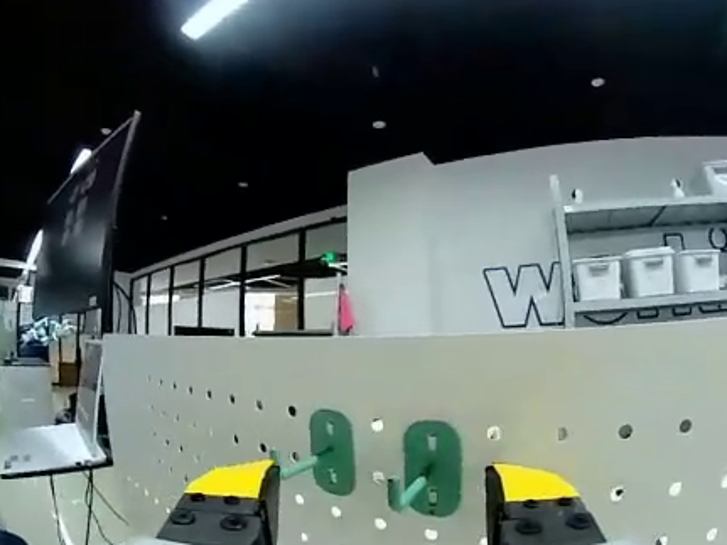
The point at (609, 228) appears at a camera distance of 1966 mm.
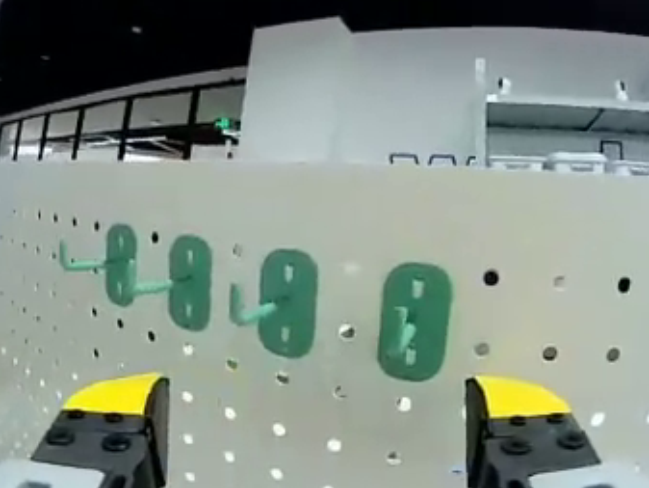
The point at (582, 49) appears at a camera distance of 2153 mm.
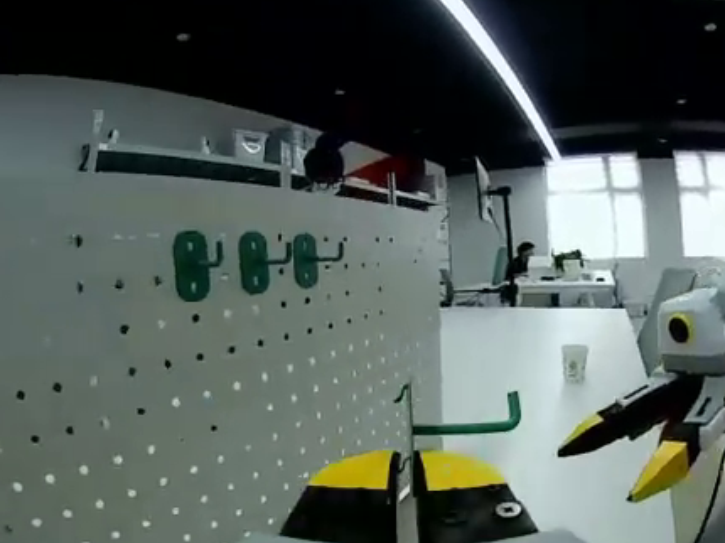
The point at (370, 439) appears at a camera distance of 356 mm.
